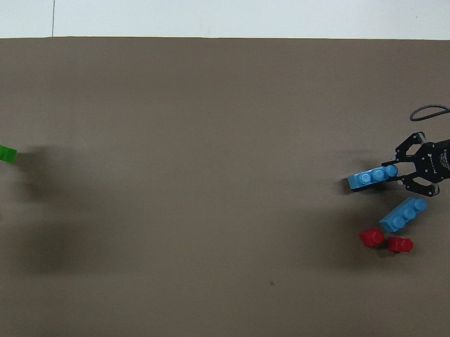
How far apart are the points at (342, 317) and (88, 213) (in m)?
0.63
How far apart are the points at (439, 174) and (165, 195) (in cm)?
56.5
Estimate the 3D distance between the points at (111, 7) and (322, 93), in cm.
56.4
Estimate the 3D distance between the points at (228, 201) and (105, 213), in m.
0.29
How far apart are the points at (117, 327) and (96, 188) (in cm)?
32.1
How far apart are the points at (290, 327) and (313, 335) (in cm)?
5.5
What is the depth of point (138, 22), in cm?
91.1
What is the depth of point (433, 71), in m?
0.89
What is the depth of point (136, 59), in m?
0.90
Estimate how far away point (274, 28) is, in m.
0.91
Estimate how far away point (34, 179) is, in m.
0.85
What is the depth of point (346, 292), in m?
0.83
